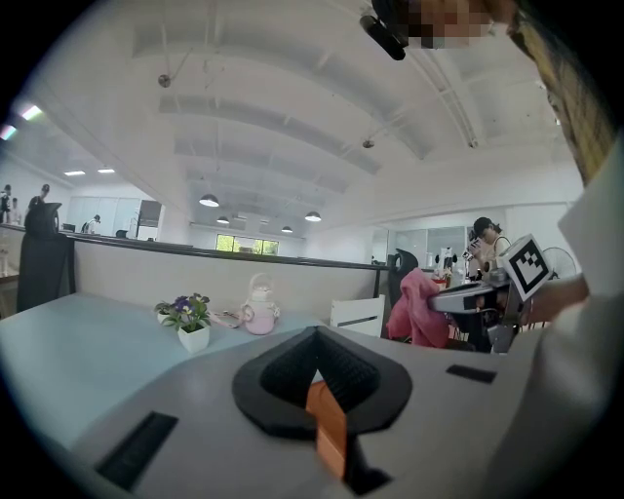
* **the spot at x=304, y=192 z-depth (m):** 4.99
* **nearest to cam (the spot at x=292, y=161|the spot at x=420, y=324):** spot at x=420, y=324
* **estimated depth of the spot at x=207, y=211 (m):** 4.97
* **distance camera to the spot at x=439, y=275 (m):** 1.37
